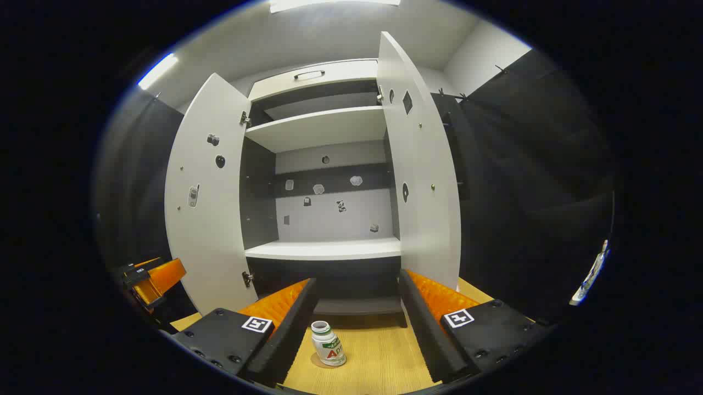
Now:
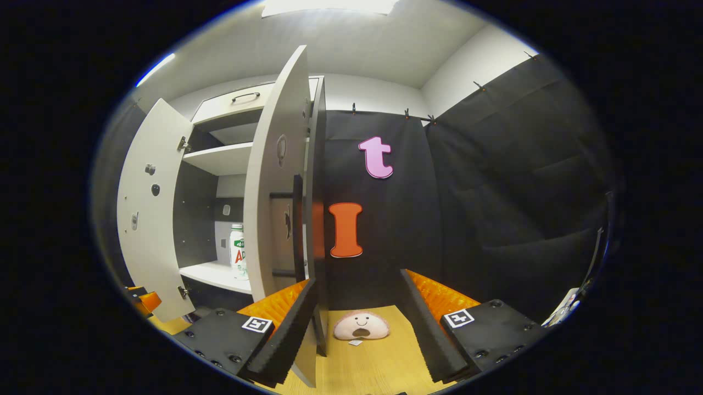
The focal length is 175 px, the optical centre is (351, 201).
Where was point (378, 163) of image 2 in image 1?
hidden
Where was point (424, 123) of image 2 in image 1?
[458, 100]
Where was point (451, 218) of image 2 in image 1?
[495, 185]
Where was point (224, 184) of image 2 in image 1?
[282, 161]
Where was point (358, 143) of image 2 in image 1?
hidden
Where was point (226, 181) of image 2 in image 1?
[283, 158]
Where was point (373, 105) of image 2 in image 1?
hidden
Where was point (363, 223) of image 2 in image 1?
hidden
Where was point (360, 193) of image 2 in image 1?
hidden
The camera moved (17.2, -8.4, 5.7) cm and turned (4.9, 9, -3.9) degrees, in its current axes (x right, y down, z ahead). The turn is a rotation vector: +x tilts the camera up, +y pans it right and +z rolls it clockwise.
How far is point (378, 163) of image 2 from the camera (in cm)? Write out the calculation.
Same point in image 1: hidden, so can't triangulate
Depth by eye ~ 84.7 cm
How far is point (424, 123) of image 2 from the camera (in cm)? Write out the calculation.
Same point in image 1: (458, 100)
Lens distortion: too large to triangulate
Depth by eye ~ 102.9 cm
